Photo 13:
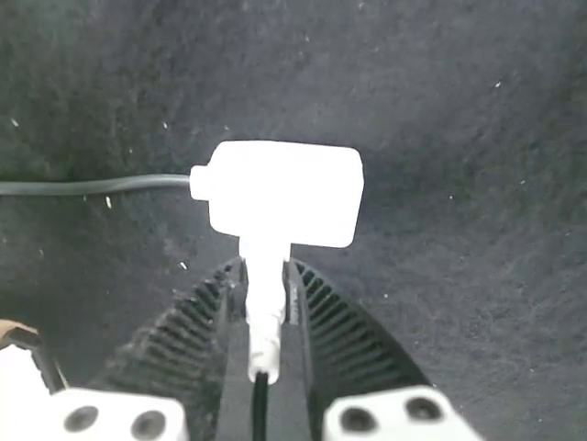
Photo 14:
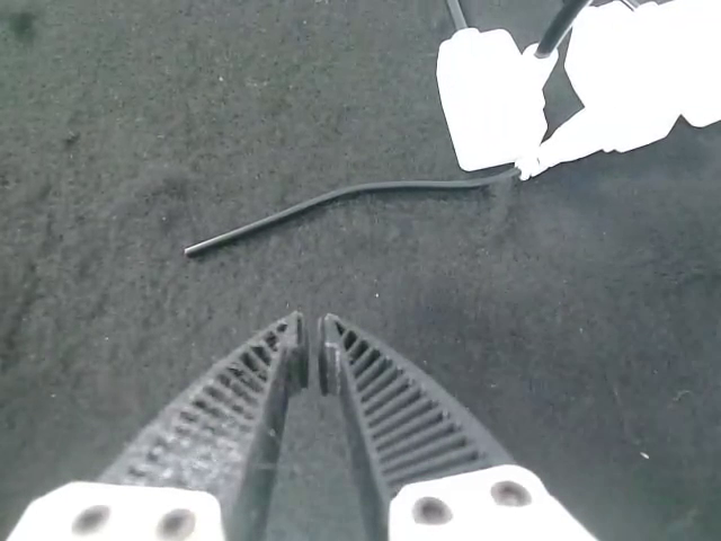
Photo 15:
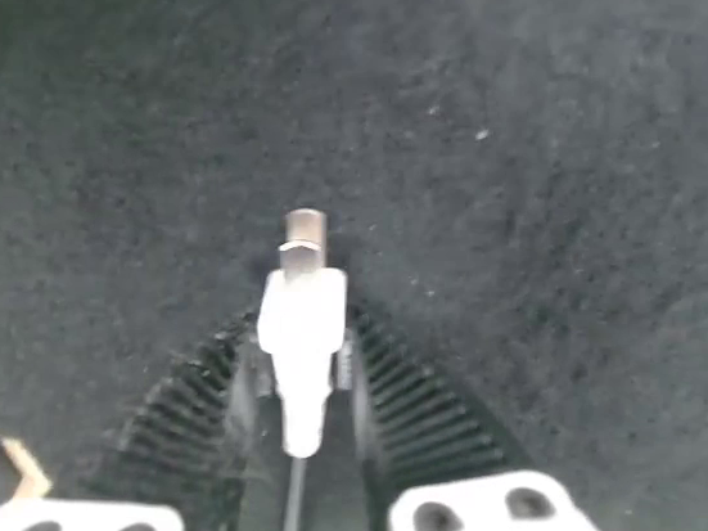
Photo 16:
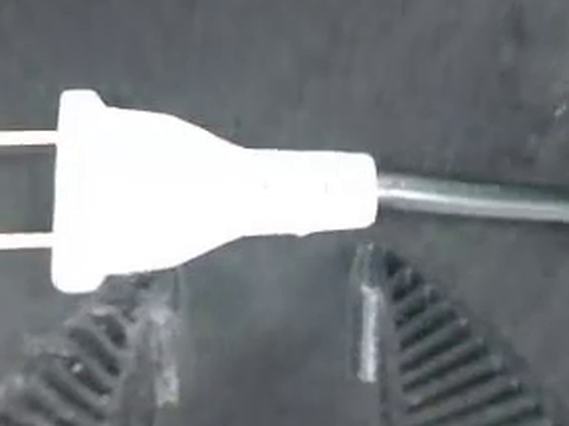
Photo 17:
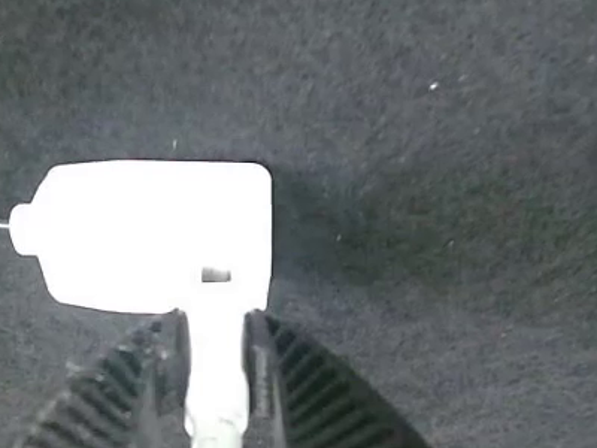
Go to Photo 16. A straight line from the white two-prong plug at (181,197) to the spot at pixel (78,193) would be 14 mm long.
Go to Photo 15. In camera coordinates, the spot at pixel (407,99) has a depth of 107 mm.
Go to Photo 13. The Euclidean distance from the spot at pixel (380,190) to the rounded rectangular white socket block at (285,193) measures 41 mm.
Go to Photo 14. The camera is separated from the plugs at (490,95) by 183 mm.
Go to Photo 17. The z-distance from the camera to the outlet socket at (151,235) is 139 mm.
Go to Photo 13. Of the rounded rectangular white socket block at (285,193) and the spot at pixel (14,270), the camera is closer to the rounded rectangular white socket block at (285,193).
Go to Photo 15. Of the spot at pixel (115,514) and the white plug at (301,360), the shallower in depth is the spot at pixel (115,514).
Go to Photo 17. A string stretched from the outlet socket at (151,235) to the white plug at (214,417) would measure 41 mm.
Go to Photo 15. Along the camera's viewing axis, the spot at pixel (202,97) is 103 mm out.
